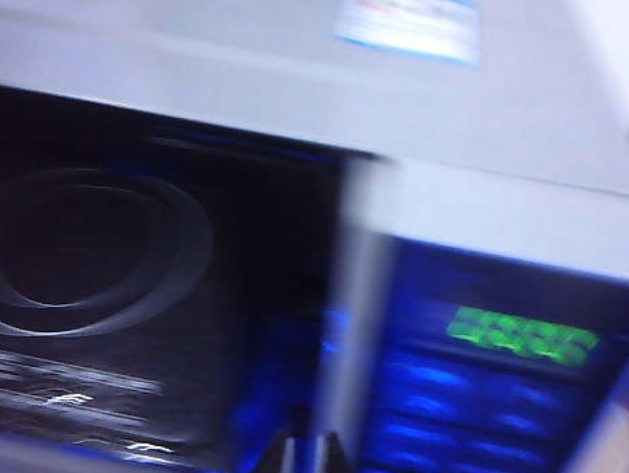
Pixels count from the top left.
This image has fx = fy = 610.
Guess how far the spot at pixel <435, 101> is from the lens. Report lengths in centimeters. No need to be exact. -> 19 centimeters
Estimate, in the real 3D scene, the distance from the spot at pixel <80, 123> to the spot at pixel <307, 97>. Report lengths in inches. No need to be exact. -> 3 inches
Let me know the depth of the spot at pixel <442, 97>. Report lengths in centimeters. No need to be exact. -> 19 centimeters
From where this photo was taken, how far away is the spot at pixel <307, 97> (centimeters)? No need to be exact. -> 18 centimeters
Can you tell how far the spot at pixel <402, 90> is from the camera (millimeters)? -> 190 millimeters
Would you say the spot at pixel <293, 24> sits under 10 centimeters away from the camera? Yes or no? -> no
